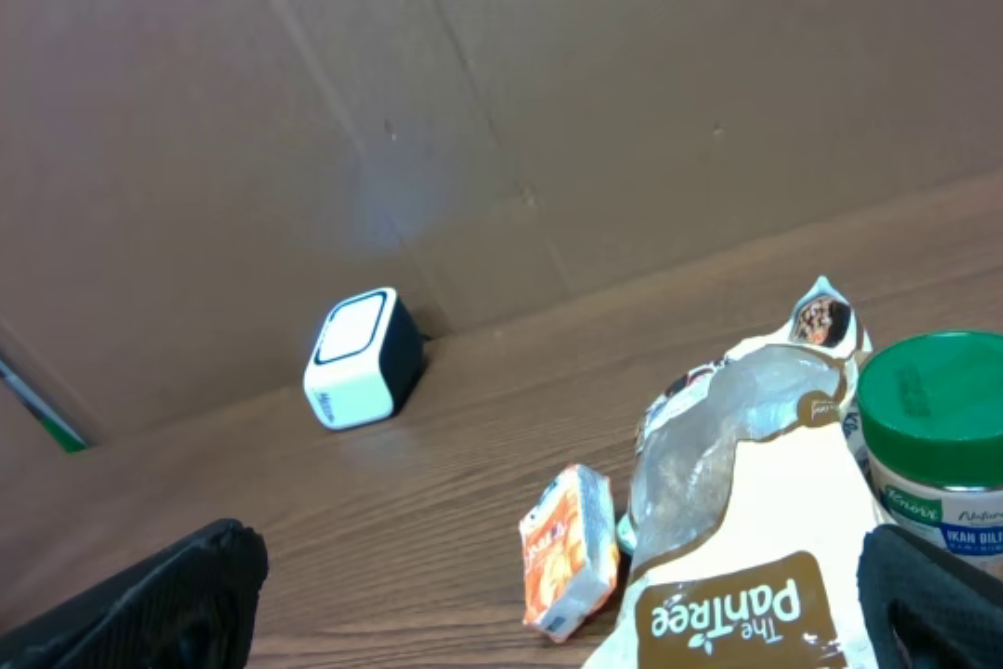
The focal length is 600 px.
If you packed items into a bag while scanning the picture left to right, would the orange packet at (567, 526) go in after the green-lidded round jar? no
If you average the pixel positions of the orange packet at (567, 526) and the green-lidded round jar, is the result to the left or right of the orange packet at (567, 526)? right
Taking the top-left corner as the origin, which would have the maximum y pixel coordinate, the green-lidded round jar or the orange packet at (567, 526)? the orange packet
